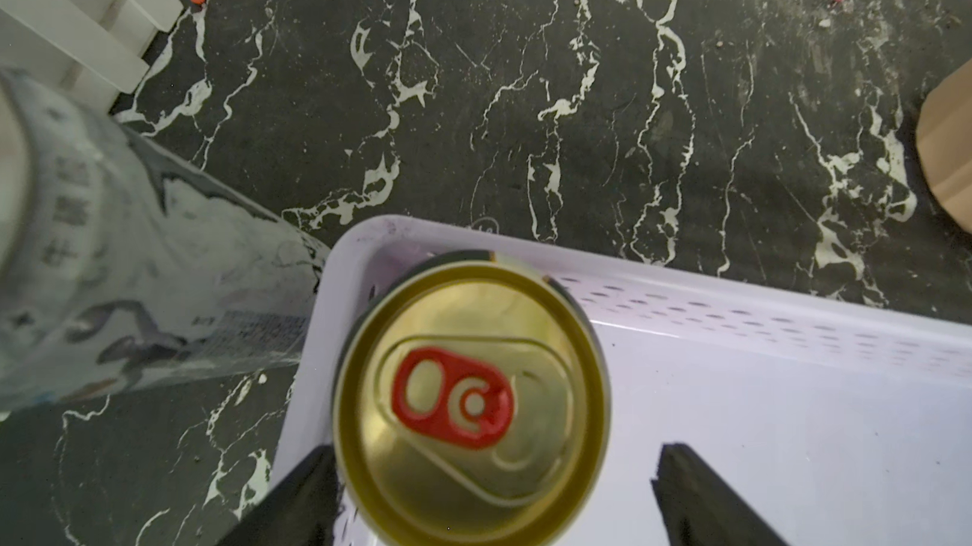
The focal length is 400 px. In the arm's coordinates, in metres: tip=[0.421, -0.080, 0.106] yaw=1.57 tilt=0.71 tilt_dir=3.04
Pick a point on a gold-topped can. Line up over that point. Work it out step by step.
Gold-topped can: pixel (470, 394)
Spot straight below the gripper: (505, 466)
Offset right in the image ≈ -0.009 m
Offset up in the image ≈ 0.017 m
Image right, in the arm's axes = (cos(yaw), sin(yaw)) = (cos(1.57), sin(1.57)) = (0.001, 1.000)
Image up, in the arm's axes = (-sin(yaw), cos(yaw)) = (-1.000, 0.001)
Move = offset right · image right + offset up · image up = -0.009 · (0.001, 1.000) + 0.017 · (-1.000, 0.001) = (-0.017, -0.009) m
Goal = tip + move = (0.421, -0.080) + (-0.017, -0.009) = (0.404, -0.089) m
Distance to move = √((-0.017)² + (-0.009)²) = 0.019 m
Lined up before moving (within 0.02 m)? 0.019 < 0.02, so yes
